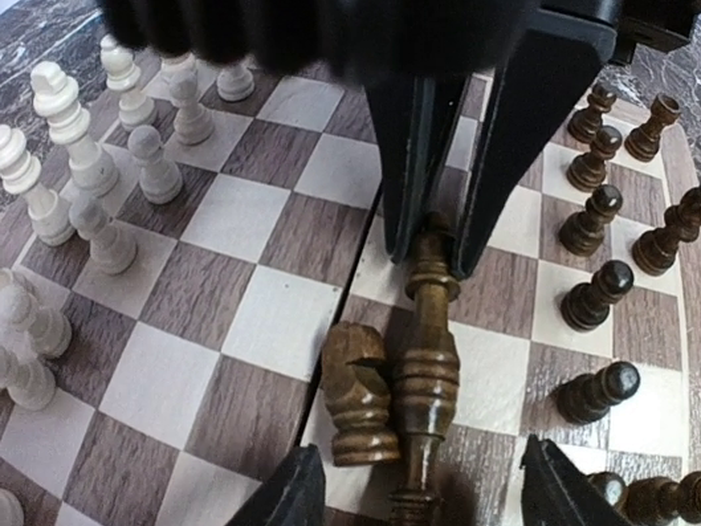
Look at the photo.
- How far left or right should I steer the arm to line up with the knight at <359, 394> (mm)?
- 15 mm left
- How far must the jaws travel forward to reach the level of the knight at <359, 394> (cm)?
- 1.6 cm
